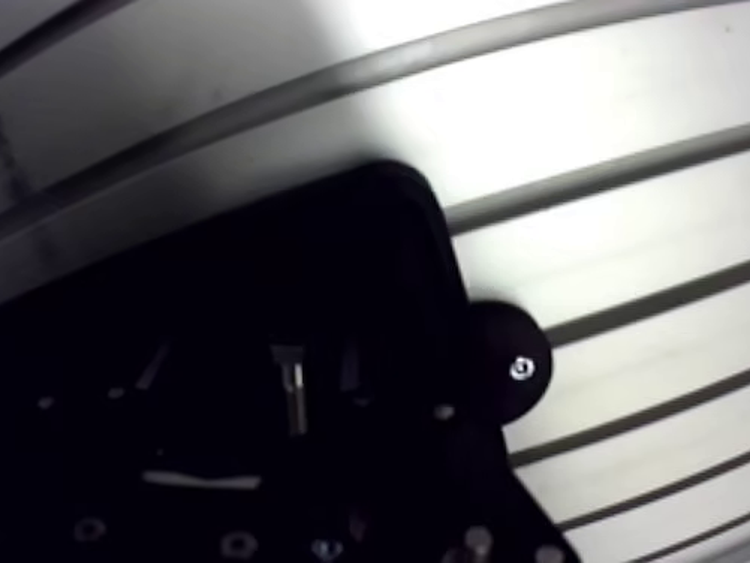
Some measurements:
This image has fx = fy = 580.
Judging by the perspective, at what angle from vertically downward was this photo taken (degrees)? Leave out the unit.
24
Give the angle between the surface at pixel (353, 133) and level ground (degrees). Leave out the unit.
0
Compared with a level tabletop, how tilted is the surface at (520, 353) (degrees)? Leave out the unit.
8
